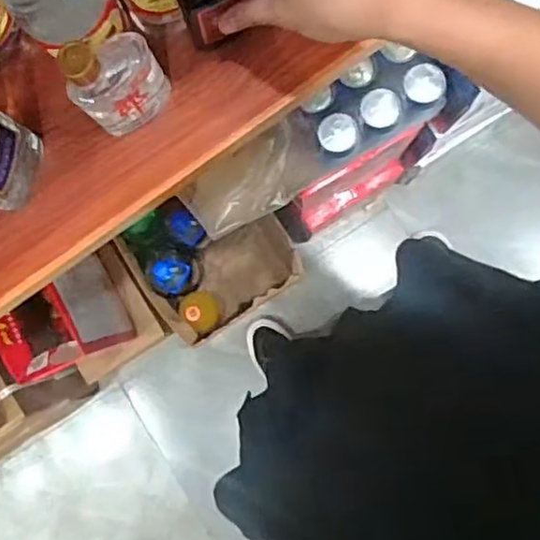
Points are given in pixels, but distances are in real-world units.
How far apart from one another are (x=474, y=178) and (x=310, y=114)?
0.743 m

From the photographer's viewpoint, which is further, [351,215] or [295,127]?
[351,215]

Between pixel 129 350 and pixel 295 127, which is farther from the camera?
pixel 129 350

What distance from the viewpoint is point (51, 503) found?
1569 mm

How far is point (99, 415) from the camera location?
156.0 cm

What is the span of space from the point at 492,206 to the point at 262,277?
0.554m

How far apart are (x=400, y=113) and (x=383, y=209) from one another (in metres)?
0.670

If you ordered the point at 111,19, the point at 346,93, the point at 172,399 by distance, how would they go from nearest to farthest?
1. the point at 111,19
2. the point at 346,93
3. the point at 172,399

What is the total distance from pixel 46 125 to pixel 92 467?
1269mm

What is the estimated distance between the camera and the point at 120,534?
159.8 cm

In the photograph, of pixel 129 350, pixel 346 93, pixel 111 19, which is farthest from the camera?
pixel 129 350

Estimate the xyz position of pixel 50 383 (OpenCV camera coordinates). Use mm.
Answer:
(-495, 256, 1346)

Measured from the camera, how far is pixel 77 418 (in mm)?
1547

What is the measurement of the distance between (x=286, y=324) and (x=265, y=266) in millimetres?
159

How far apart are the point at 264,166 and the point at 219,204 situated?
89mm

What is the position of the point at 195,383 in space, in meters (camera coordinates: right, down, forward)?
(-0.201, 0.296, 1.632)

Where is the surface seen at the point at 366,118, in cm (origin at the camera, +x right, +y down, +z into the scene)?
(13.0, -21.3, 89.5)

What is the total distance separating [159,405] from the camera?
63.39 inches

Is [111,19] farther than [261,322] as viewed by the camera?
No

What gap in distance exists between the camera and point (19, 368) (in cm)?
103.7

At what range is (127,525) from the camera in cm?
160.1

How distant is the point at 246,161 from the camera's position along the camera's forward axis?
0.939 metres

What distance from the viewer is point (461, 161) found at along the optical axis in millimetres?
1500
